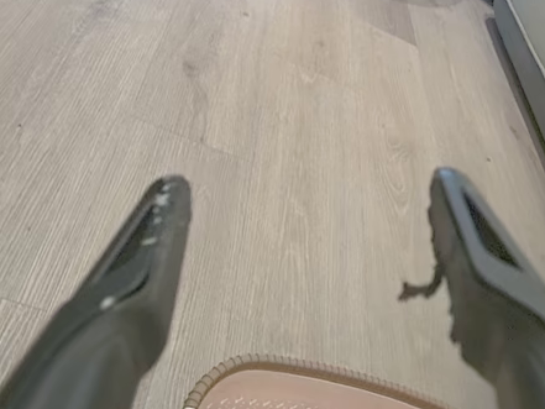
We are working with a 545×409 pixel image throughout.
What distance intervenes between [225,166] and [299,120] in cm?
19.9

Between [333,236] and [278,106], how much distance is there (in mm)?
263

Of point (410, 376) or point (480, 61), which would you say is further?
point (480, 61)

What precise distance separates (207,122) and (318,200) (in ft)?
0.662

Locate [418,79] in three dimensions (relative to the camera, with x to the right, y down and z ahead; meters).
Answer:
(0.318, -0.274, 1.275)

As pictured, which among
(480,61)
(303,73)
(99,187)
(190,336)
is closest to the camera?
(190,336)

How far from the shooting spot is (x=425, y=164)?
3.501ft

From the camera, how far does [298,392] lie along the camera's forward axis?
1.829ft

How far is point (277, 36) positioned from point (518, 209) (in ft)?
1.858

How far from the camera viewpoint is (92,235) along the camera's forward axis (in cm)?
70.2

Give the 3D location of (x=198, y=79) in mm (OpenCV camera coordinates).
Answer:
(-119, -201, 955)

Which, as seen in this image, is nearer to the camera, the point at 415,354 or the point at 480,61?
the point at 415,354

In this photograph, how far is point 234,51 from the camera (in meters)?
1.047

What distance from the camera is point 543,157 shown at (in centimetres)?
128.0

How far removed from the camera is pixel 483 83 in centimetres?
140.6

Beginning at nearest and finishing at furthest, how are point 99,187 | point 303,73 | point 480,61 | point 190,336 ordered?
1. point 190,336
2. point 99,187
3. point 303,73
4. point 480,61

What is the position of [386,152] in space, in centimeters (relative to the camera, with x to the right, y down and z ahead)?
(19.9, -9.2, 104.3)

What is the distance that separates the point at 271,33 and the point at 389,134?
0.996ft

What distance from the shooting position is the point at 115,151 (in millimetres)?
794

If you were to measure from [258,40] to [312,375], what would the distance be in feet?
2.363

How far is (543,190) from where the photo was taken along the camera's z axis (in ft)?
3.890

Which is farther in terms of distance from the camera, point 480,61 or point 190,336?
point 480,61

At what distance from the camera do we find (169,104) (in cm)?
89.0
